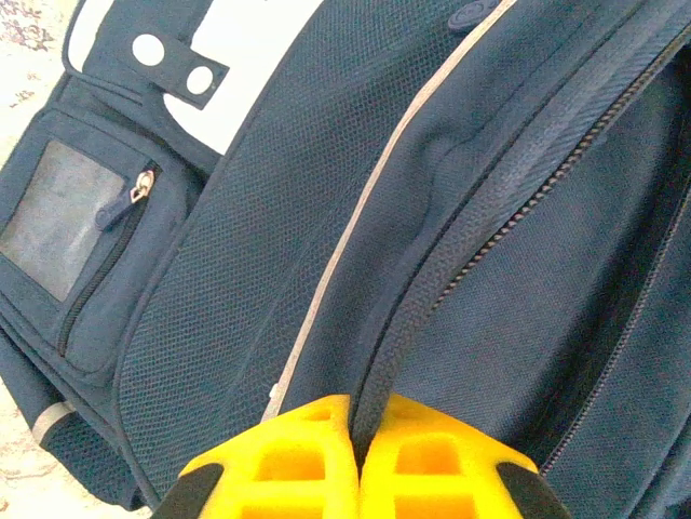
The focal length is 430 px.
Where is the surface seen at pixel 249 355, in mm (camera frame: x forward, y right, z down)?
(156, -37, 35)

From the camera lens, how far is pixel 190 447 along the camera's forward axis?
6.23 inches

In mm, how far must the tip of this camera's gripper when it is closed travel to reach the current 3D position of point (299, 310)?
63

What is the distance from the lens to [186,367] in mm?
162

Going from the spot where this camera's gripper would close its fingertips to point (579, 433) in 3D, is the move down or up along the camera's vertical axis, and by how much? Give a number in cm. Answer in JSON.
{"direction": "down", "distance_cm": 3.7}

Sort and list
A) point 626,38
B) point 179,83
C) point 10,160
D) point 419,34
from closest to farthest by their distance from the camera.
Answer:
point 626,38 < point 419,34 < point 179,83 < point 10,160

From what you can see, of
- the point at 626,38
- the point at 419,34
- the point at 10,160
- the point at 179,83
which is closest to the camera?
the point at 626,38

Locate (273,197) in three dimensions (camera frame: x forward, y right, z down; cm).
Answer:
(16.0, -2.9, -2.4)

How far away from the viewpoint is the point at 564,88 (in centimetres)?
6.8

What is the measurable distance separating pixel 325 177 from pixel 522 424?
130 millimetres

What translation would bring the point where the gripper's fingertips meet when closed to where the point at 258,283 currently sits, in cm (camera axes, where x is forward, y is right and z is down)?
(6.7, -3.6, -2.6)

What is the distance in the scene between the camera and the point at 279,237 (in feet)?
0.522

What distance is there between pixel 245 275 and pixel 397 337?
0.332ft

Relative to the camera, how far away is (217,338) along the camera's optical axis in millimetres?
161

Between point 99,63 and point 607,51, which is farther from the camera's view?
point 99,63

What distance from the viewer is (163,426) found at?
0.161 meters

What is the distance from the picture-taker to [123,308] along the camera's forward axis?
18.8cm

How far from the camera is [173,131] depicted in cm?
20.4

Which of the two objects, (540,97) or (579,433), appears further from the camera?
(579,433)

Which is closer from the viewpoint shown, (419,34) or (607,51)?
(607,51)

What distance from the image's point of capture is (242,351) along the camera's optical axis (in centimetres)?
15.8

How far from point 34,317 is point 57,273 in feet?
0.089

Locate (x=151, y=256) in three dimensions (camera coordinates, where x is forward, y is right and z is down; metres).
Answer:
(0.190, -0.090, -0.002)

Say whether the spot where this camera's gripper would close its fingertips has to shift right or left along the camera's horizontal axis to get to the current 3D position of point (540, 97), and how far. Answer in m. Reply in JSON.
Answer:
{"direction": "right", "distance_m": 0.030}

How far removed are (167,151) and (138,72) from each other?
0.151 ft

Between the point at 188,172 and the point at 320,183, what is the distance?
0.079 meters

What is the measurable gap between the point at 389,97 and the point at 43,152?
8.93 inches
